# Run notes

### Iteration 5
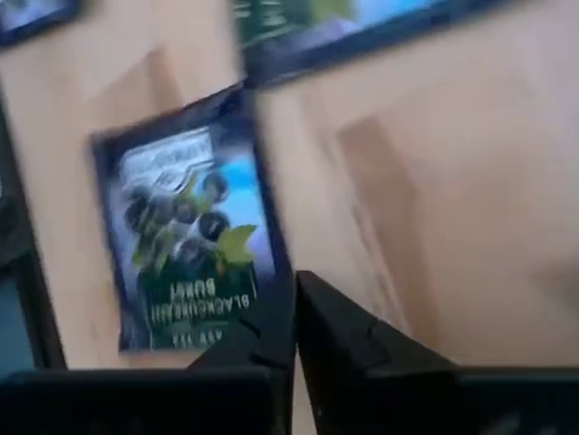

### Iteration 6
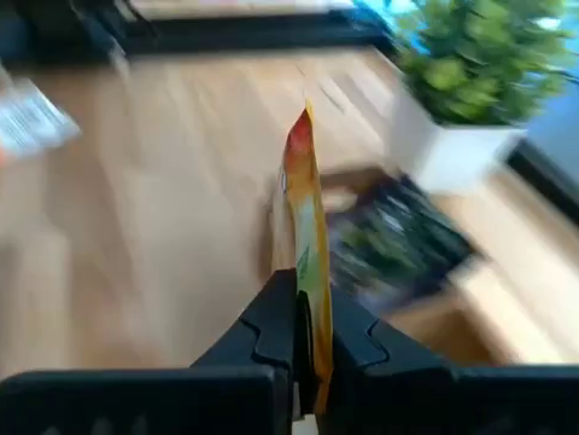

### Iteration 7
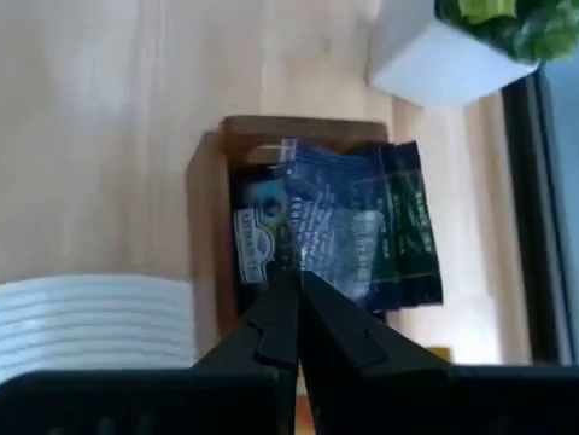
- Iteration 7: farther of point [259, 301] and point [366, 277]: point [366, 277]
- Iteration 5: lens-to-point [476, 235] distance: 82 mm
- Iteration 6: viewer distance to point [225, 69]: 419 mm
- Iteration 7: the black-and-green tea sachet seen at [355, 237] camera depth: 151 mm
